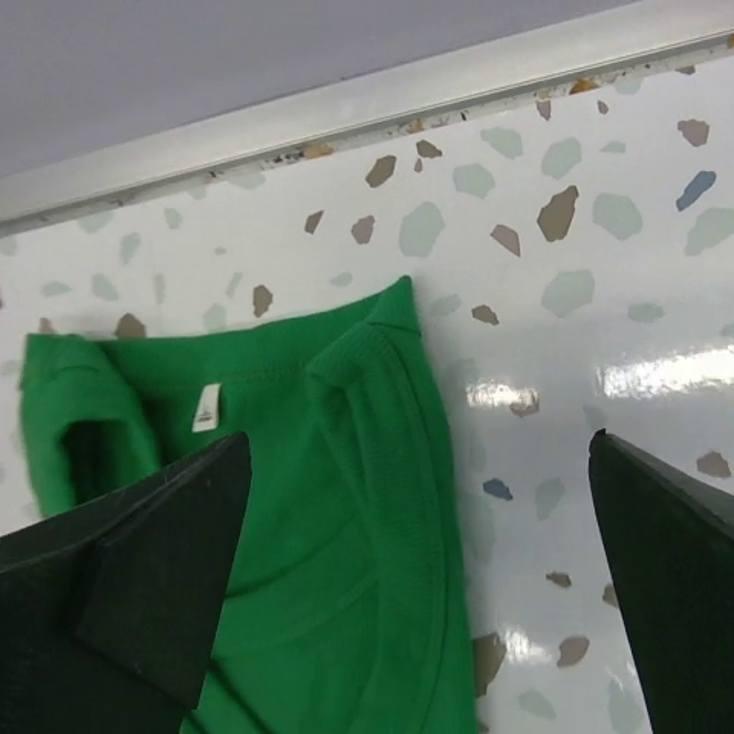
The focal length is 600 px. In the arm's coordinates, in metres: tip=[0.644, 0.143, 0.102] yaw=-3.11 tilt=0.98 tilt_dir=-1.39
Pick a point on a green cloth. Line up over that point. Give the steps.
Green cloth: at (341, 638)
Spot straight below the gripper: (463, 442)
Error right in the picture ≈ -0.047 m
Error up in the picture ≈ -0.075 m
Picture right, in the arm's axes = (cos(yaw), sin(yaw)) = (cos(-3.11), sin(-3.11)) = (-1.000, -0.032)
Picture up, in the arm's axes = (-sin(yaw), cos(yaw)) = (0.032, -1.000)
Move = error right * picture right + error up * picture up = -0.047 * (-1.000, -0.032) + (-0.075) * (0.032, -1.000) = (0.045, 0.077) m
Target = tip + move = (0.644, 0.143) + (0.045, 0.077) = (0.689, 0.220) m
Length of the move = sqrt(0.045^2 + 0.077^2) = 0.089 m
Lined up before moving (within 0.02 m)? 0.089 >= 0.02, so no
